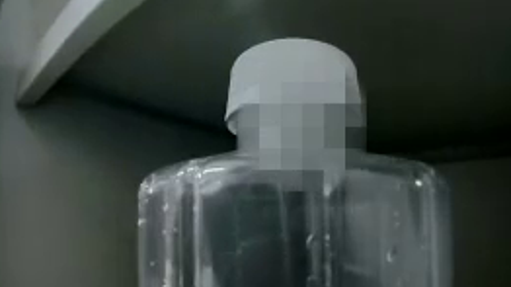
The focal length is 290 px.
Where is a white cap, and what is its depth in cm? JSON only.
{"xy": [279, 73], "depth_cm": 9.0}
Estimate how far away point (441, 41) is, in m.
0.125
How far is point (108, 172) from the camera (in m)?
0.171
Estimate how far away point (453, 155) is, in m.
0.310
